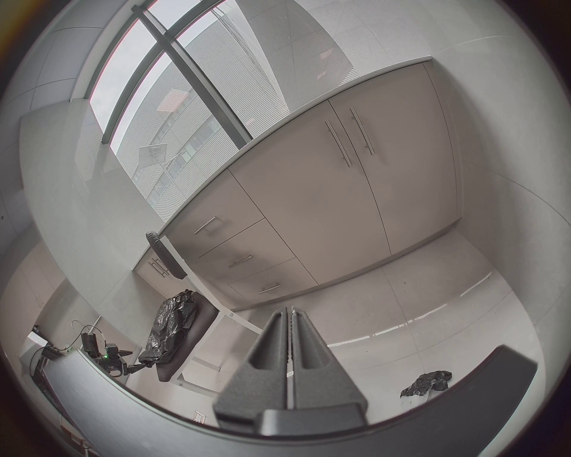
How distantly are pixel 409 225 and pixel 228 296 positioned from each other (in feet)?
3.33

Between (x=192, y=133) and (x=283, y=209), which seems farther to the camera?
(x=192, y=133)

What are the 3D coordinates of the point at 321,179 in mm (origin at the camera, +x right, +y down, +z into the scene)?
(114, -154, 465)

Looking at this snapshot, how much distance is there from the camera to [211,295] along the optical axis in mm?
511

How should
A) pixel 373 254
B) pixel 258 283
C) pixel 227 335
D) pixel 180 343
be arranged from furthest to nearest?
pixel 227 335 > pixel 258 283 > pixel 373 254 > pixel 180 343

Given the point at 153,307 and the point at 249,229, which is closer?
the point at 249,229

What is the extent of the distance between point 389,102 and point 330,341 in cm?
90.9

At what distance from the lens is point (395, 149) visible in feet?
1.25

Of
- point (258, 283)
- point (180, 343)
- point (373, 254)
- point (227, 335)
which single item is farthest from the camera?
point (227, 335)

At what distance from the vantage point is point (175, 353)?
0.37 metres

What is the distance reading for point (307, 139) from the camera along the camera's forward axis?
40.7 cm

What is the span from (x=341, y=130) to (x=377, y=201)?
26.3 cm

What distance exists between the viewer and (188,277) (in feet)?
1.50

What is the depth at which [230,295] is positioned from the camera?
2.817 ft

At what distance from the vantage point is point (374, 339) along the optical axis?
0.48 metres

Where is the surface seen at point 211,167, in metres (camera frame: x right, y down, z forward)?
(-0.502, -0.412, 0.945)

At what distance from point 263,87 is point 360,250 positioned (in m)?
0.99

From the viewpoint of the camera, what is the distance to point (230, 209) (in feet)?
1.80

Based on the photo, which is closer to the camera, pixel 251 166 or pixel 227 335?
pixel 251 166

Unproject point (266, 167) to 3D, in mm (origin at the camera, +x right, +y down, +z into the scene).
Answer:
(-61, -190, 463)

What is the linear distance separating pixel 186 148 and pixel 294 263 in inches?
40.84

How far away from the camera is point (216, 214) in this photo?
56.5 centimetres

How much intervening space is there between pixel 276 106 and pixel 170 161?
0.86 metres
